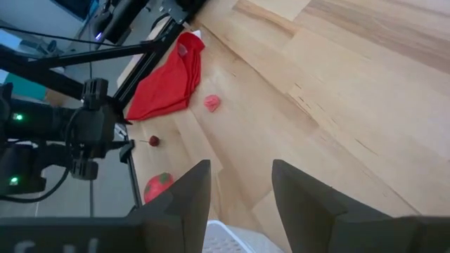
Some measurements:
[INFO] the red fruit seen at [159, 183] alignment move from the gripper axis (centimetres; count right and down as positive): (-11.5, 15.8)
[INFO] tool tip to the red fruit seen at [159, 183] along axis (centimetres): 22.0
